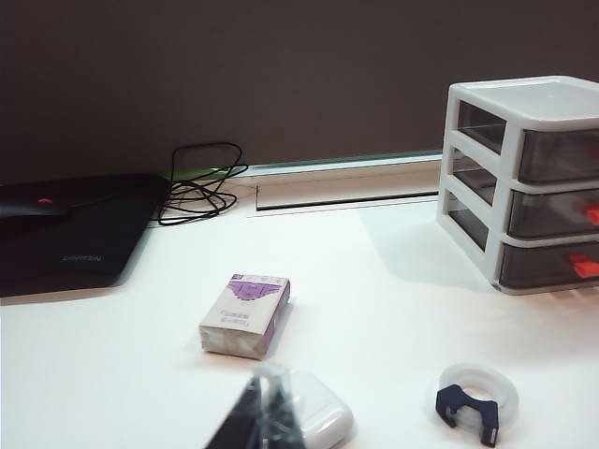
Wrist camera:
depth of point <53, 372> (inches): 13.1
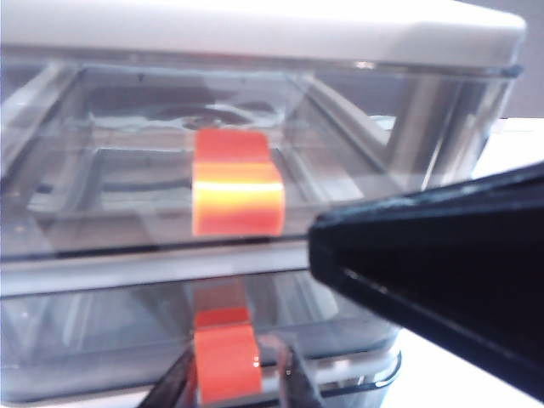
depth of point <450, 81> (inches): 3.2
